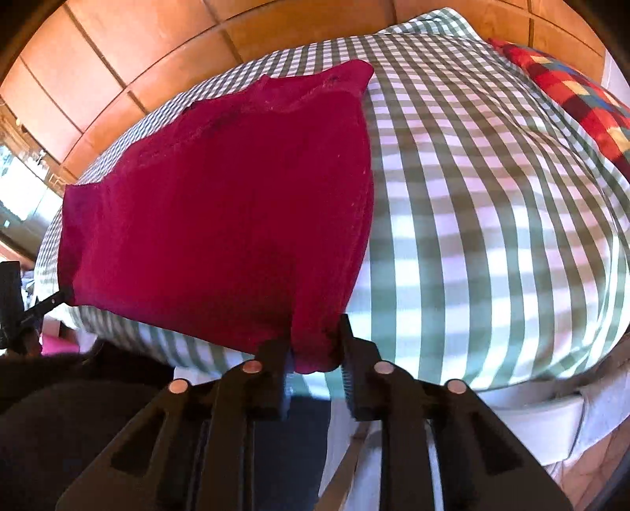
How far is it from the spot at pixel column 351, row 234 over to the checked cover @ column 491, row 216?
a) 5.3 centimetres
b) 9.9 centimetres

b

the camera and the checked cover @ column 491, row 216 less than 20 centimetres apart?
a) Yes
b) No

a

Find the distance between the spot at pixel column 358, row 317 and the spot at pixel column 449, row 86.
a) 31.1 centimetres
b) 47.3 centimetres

a

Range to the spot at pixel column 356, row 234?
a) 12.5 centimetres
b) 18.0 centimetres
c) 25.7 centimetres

a

